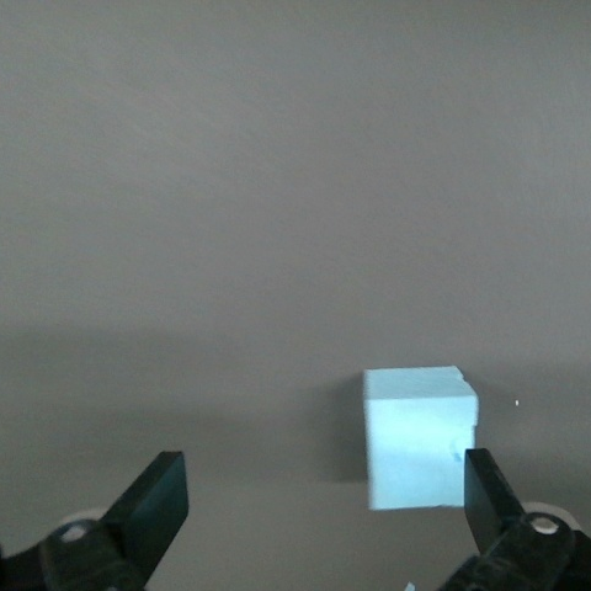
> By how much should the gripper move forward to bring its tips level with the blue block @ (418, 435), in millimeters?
97 millimeters.
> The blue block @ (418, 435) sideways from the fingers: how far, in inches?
1.7 inches to the right.
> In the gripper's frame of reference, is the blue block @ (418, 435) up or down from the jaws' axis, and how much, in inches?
0.8 inches down.
